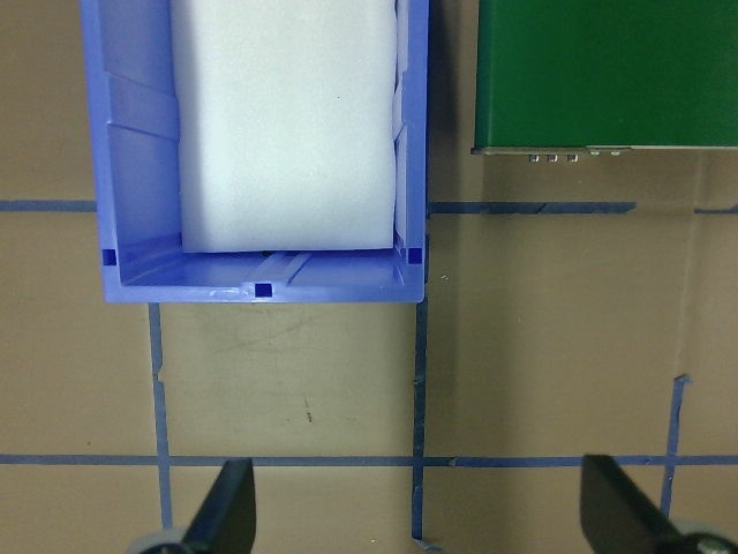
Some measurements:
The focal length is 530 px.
Find the distance between the surface at (4,45) and the camera. Measure in metres. Number only. -> 0.437
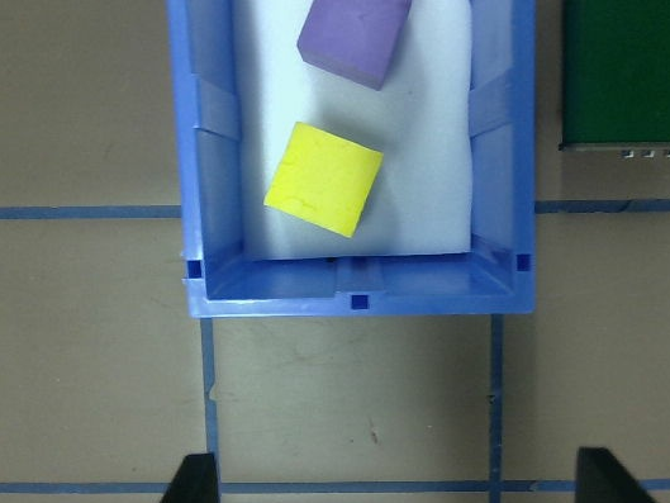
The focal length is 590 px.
Find the distance between the surface at (177,47) and the camera. Measure in metres. Number only. -> 0.324
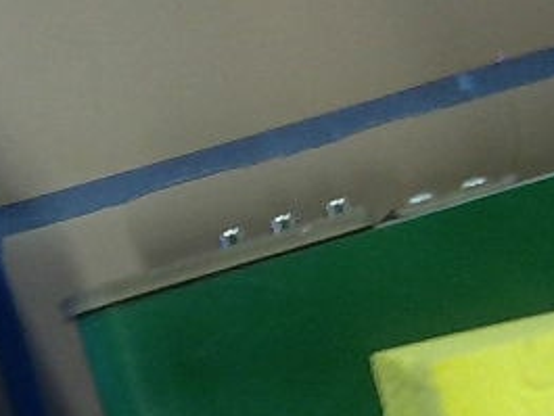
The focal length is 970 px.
Find the distance between the surface at (525,11) and the camera. Measure in metres. Number only. -> 0.320
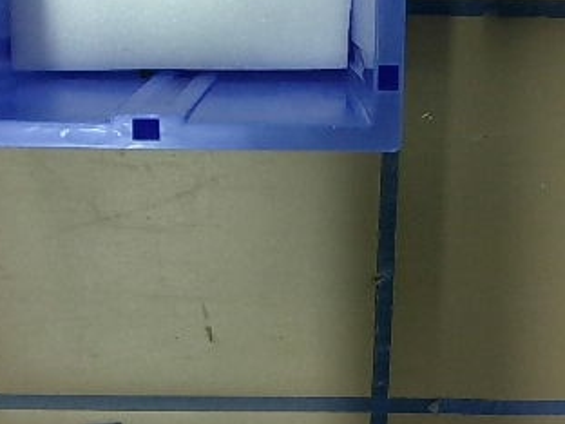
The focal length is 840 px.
Find the distance between the surface at (442,124) and the camera. Measure in metres. Number only. -> 0.461
